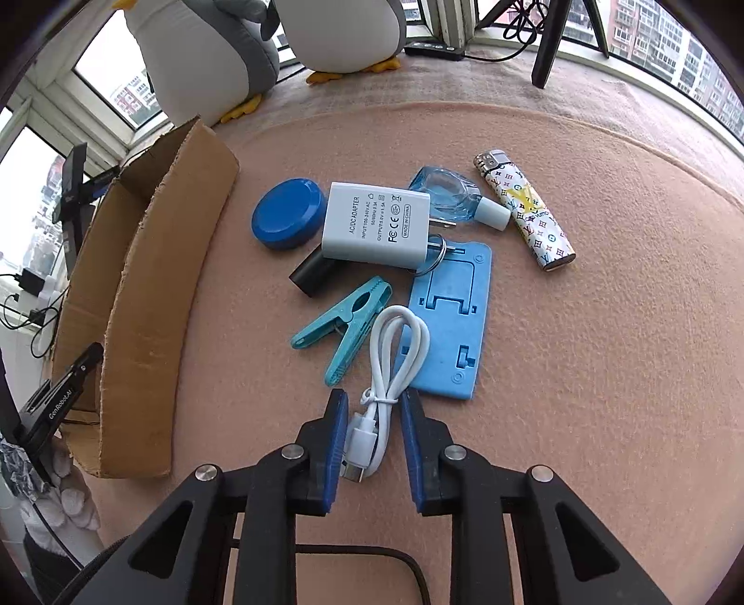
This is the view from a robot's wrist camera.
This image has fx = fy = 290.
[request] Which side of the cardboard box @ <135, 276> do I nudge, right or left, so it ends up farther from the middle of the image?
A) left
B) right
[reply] B) right
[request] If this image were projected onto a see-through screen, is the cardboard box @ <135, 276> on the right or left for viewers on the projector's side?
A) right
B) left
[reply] B) left
